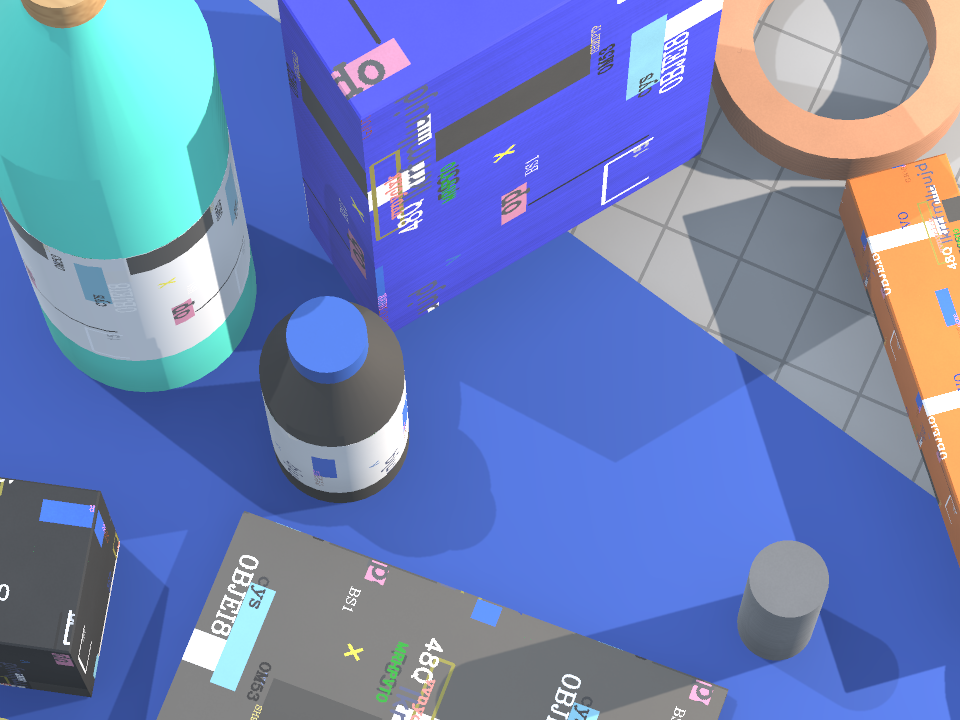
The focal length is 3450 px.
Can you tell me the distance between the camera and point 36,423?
1.397 meters

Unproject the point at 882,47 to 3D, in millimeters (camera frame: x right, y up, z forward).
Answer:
(169, 131, 1450)

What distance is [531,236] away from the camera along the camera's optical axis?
140.1 cm

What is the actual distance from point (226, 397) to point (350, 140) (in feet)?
0.673

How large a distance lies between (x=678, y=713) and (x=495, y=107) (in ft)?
0.851

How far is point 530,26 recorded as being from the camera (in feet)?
3.940

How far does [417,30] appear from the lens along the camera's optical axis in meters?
1.197

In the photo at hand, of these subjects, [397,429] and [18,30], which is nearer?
[18,30]

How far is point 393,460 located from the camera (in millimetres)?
1367

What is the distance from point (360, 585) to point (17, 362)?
0.171m

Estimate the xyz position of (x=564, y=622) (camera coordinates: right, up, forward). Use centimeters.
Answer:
(3.4, -10.4, 136.9)

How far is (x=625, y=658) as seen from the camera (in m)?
1.354

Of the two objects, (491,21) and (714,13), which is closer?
(491,21)

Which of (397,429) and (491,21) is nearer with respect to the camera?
(491,21)

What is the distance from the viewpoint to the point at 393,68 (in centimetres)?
119.2

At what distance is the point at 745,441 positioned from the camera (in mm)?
1393

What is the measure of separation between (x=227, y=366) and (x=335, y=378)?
0.453 ft

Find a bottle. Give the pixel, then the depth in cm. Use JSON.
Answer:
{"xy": [335, 399], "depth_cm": 128.9}
